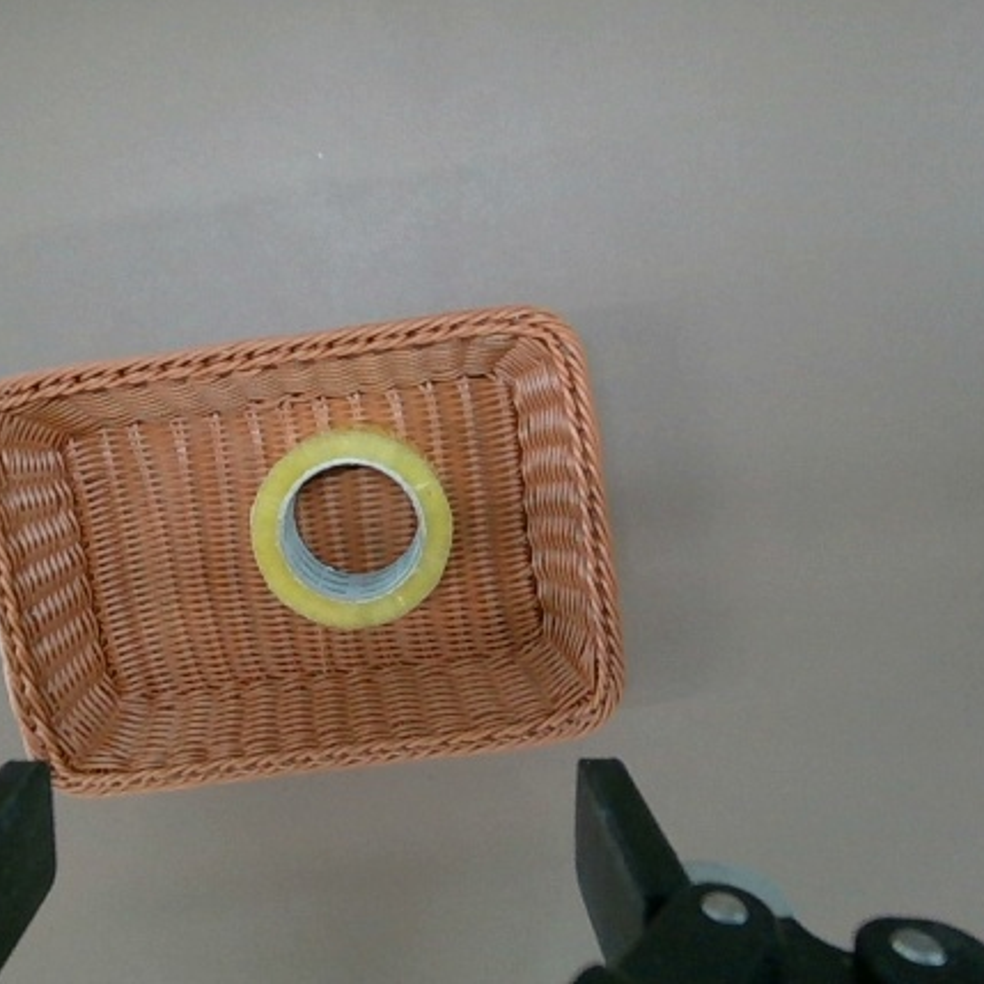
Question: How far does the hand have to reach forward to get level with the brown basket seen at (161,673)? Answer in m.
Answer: 0.384 m

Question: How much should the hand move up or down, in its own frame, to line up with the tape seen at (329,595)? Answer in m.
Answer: down by 0.055 m

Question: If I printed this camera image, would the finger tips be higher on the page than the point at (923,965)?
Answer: yes

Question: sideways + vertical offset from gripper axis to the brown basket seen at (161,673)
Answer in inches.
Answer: left by 4.9 in; down by 4.6 in

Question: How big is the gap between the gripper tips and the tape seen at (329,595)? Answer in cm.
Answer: 34.6 cm

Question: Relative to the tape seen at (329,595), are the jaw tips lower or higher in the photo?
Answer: lower

